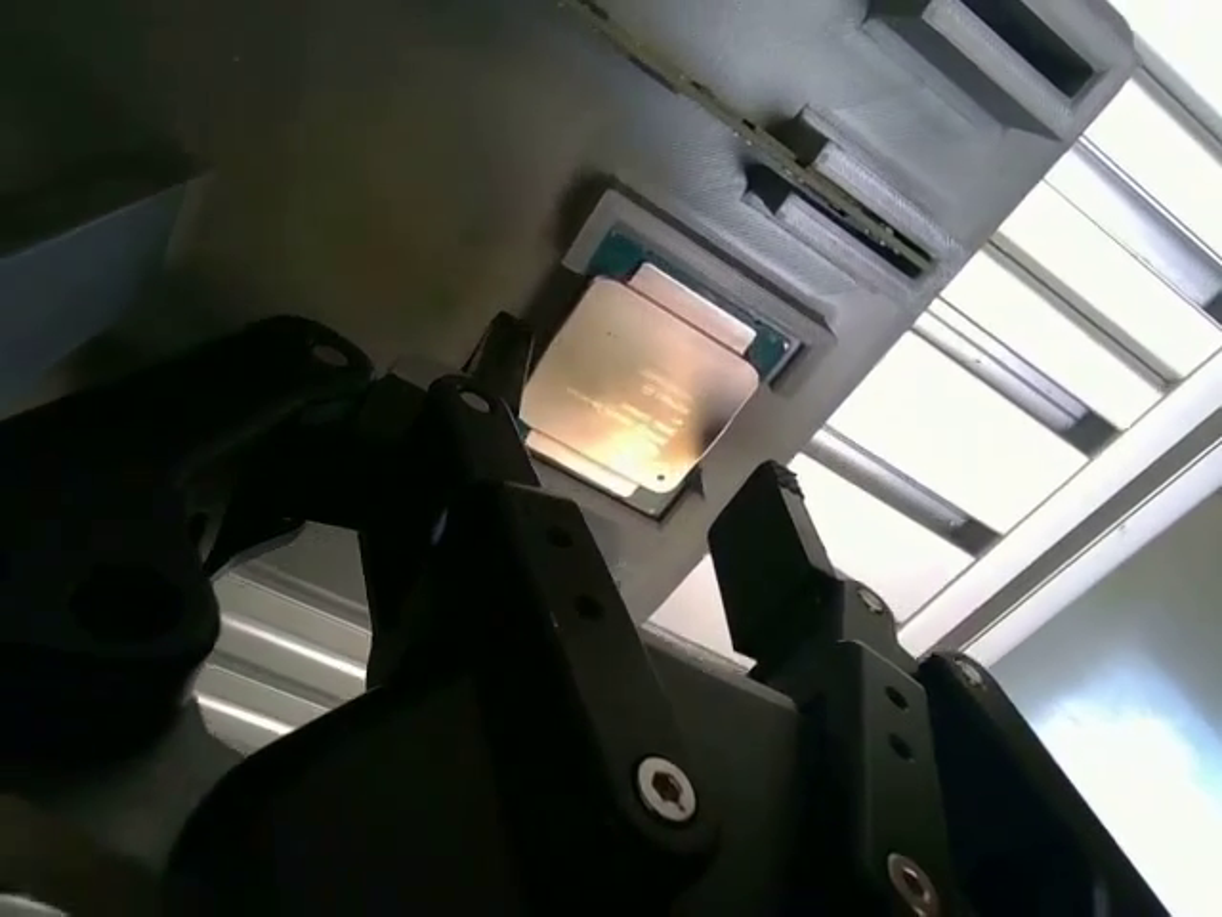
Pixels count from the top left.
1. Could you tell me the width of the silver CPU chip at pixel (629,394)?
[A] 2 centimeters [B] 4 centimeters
B
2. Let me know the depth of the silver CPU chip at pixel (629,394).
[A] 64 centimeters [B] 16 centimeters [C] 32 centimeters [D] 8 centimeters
B
